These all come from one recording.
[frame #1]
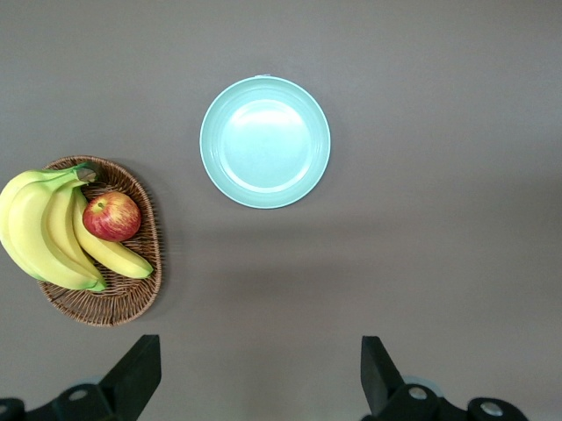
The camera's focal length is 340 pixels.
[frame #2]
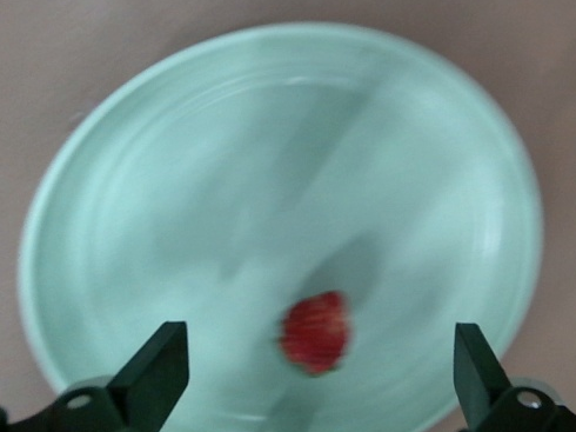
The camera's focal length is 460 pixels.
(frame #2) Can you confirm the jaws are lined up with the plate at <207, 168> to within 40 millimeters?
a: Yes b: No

b: No

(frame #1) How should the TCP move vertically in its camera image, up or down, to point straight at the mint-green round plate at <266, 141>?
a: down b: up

b: up

